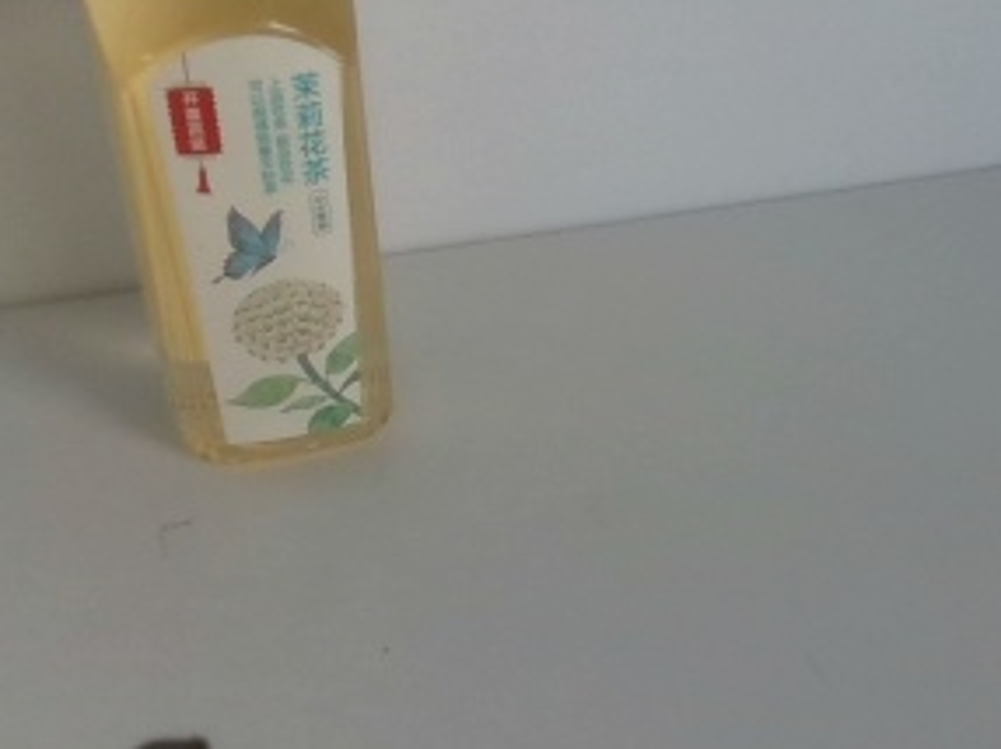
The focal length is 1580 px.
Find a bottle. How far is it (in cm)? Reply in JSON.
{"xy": [236, 152], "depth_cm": 38.6}
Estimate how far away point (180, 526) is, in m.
0.438
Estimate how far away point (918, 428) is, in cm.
49.5
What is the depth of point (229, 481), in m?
0.457
